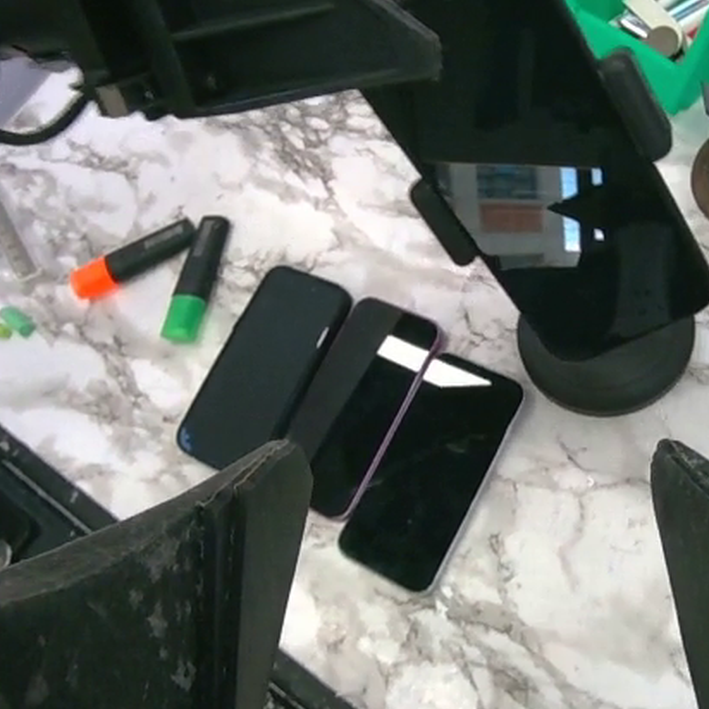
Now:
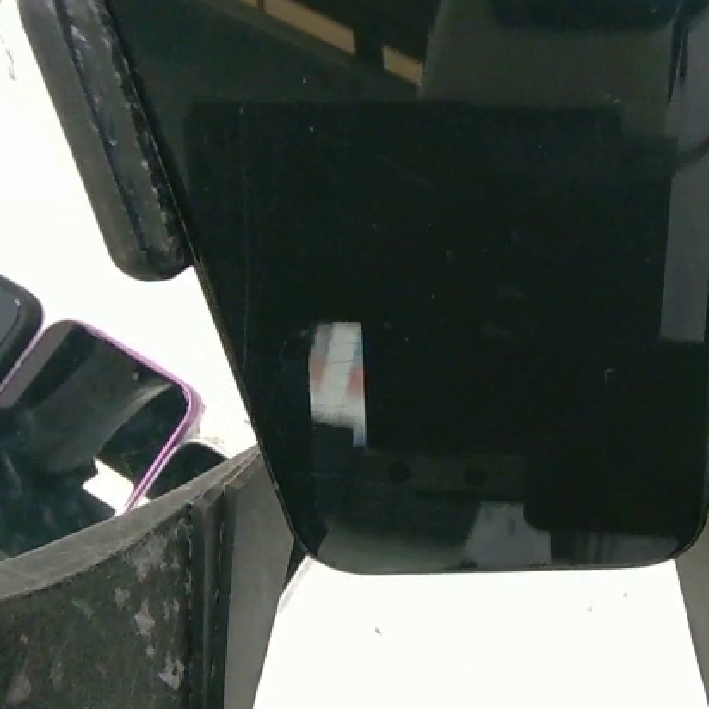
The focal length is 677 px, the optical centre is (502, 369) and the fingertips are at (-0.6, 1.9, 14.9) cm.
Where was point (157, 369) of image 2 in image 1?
[418, 315]
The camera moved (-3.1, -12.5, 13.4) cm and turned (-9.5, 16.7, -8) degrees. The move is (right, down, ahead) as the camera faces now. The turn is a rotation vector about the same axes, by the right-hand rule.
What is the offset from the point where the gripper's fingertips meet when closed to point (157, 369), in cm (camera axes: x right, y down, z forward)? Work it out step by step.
Same point in image 1: (418, 315)
Lens distortion: small
Without the rotation = (418, 315) rotated by (9.5, -16.7, 8) degrees = (216, 162)
Shift in y = 162 - 369 = -207 px
Pixels from centre = 162 - 369 = -207 px
Depth = (focal length * move down - pixels from centre * move ahead) / shift = (677 * (-12.5) - (-207) * 13.4) / (-207) = (-8462.5 - (-2773.8)) / (-207) = -5688.7 / (-207) = 27.5 cm
Right of the camera ~ -14.2 cm
Down from the camera ~ 0.0 cm
Offset = (right, down, depth) - fingertips = (-14.2, 0.0, 27.5) - (-0.6, 1.9, 14.9) = (-13.6, -1.9, 12.6) cm
Between the fingers? no
